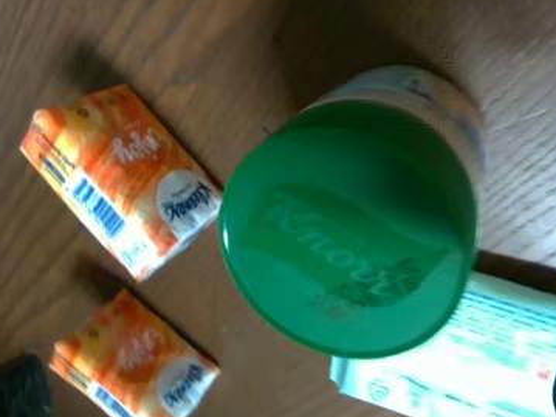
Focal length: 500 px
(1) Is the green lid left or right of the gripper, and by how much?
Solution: right: 1.4 cm
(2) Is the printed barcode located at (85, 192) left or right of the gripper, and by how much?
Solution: left: 8.3 cm
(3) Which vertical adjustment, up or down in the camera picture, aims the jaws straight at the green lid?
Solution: up
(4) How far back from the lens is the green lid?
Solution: 11.8 cm
